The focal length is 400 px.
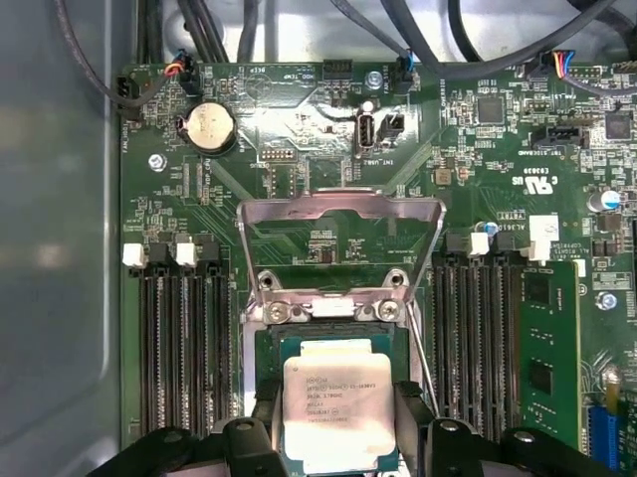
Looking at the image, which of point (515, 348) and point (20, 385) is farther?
point (515, 348)

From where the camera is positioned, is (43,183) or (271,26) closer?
(43,183)

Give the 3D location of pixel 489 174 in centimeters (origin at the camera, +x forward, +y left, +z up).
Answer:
(17.3, -7.6, 3.0)

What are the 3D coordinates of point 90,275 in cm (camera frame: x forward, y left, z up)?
(15.0, 8.7, -1.3)

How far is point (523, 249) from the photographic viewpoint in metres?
0.16

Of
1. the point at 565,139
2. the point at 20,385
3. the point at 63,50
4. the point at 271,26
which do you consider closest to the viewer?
the point at 20,385

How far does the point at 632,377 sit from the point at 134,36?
0.27 meters

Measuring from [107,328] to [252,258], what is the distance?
66mm

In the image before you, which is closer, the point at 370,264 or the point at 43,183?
the point at 43,183

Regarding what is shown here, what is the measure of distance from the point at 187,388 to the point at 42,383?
0.187 ft

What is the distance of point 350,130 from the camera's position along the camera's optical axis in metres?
0.17

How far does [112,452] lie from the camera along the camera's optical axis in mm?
164

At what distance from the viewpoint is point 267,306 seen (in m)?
0.16

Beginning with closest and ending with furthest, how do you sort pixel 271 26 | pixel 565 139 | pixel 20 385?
pixel 20 385 < pixel 565 139 < pixel 271 26

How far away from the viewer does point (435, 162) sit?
0.17 m

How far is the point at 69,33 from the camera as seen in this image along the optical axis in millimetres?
131

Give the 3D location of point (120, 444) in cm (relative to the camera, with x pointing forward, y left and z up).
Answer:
(16.9, 8.4, -8.7)

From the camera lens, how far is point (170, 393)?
6.51 inches

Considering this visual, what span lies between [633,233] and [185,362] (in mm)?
204

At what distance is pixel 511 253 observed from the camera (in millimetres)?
165

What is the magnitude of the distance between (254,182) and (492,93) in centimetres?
11.3

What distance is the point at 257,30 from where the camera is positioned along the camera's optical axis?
0.19 meters

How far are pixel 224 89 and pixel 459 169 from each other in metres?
0.11
